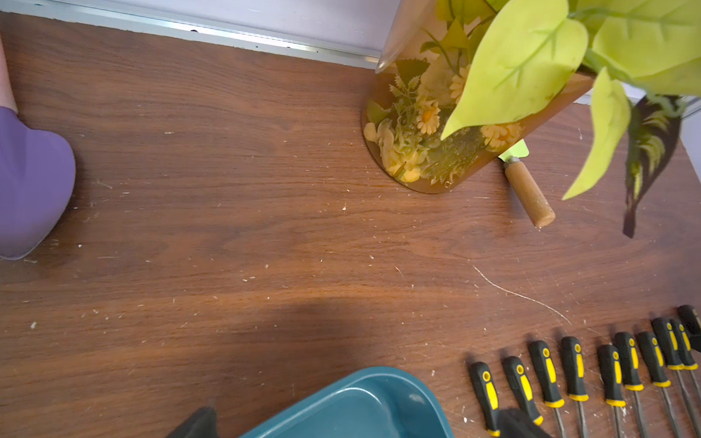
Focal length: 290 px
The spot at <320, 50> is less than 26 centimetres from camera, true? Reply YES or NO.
NO

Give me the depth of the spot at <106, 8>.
29.8 centimetres

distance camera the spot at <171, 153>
26.2 centimetres

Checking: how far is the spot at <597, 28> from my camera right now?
12.9 centimetres

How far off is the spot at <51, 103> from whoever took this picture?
24.8 centimetres

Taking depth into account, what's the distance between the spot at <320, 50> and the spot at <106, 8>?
20.6 centimetres

